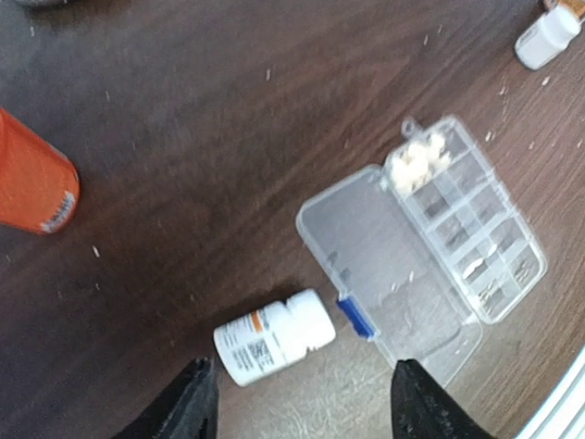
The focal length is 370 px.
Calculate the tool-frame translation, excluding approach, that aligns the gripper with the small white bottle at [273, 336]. left 0.6 inches, down 1.9 inches
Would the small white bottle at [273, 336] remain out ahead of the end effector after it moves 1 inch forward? yes
